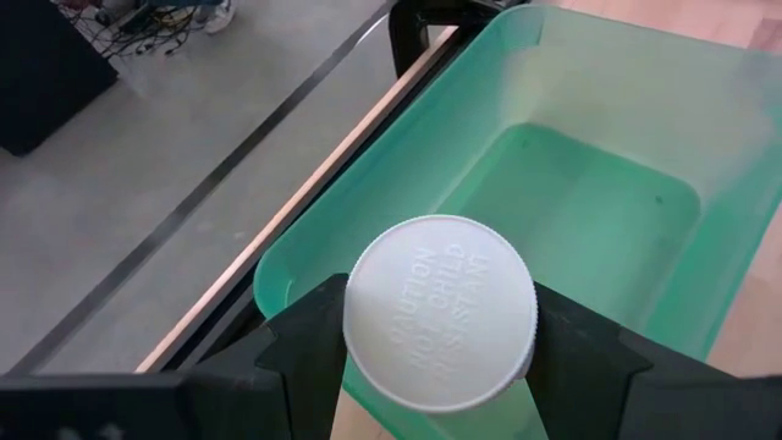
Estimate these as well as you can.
[request] How wide must the gripper open to fit around the white cap near (441, 301)?
[reply] About 44 millimetres, judging by the image.
[request] Now find how far the white cap near (441, 301) is from the teal bin near (588, 136).
[reply] I'd say 168 millimetres.
